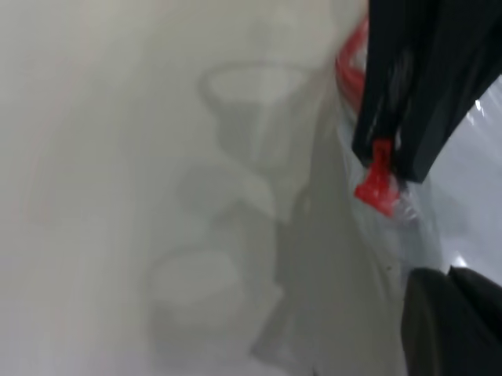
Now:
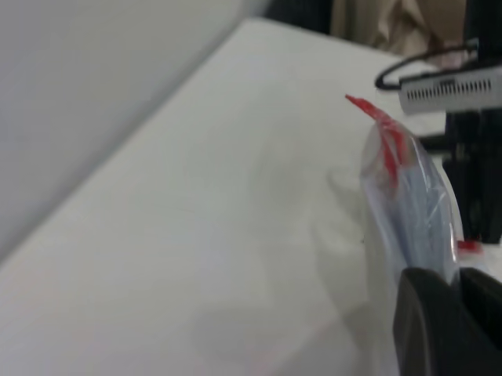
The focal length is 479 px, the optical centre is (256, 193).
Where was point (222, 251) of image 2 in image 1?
[137, 77]
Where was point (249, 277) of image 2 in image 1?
[175, 104]
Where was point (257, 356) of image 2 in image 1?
[196, 194]
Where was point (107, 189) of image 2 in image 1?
out of view
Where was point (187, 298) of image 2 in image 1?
[97, 141]
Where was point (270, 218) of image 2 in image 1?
[196, 29]
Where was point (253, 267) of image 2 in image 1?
[180, 91]
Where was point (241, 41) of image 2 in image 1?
out of view
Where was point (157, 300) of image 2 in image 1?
[56, 149]
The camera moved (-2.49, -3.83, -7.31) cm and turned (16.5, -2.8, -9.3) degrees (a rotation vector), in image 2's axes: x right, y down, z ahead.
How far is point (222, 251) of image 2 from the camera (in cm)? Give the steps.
Same point in image 1: (137, 77)
Lens distortion: small
Corrected for the turn = (137, 77) rotated by (-16.5, 2.8, 9.3) degrees = (173, 202)
Disparity in x = 173 - 222 = -49 px
Pixels from centre = 173 - 256 = -83 px
Depth = (focal length × move right - pixels from centre × move ahead) / disparity = (479 × (-2.49) - (-83) × (-7.31)) / (-49) = (-1192.71 - 606.73) / (-49) = -1799.44 / (-49) = 36.7 cm
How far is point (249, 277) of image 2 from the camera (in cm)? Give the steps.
Same point in image 1: (175, 104)
Lens distortion: small
Corrected for the turn = (175, 104) rotated by (-16.5, 2.8, 9.3) degrees = (204, 233)
Disparity in x = 204 - 249 = -45 px
Pixels from centre = 204 - 256 = -52 px
Depth = (focal length × move right - pixels from centre × move ahead) / disparity = (479 × (-2.49) - (-52) × (-7.31)) / (-45) = (-1192.71 - 380.12) / (-45) = -1572.83 / (-45) = 35.0 cm
